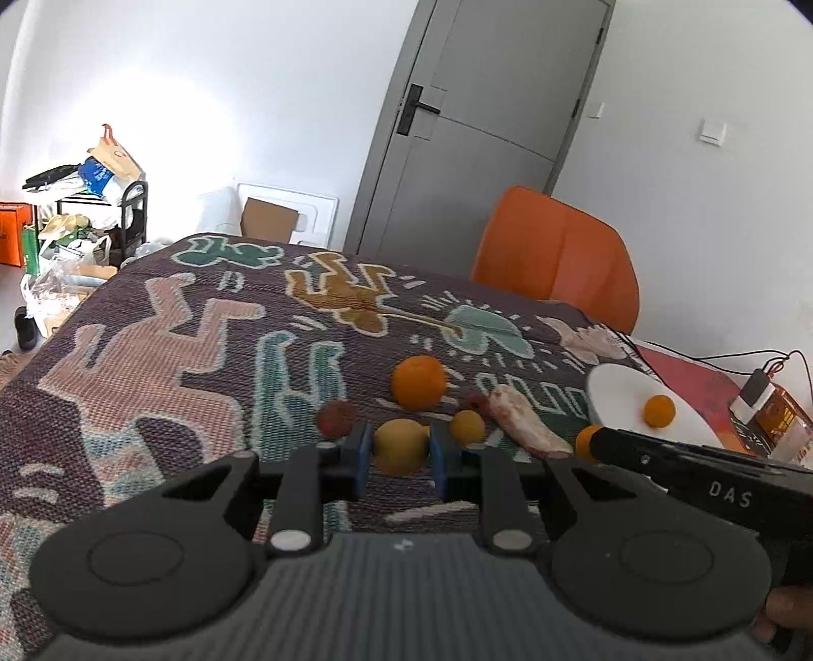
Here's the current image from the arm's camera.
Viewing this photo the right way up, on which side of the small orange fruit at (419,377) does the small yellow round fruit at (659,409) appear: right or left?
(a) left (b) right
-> b
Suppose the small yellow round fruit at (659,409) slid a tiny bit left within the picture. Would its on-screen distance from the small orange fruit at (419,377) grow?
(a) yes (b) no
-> b
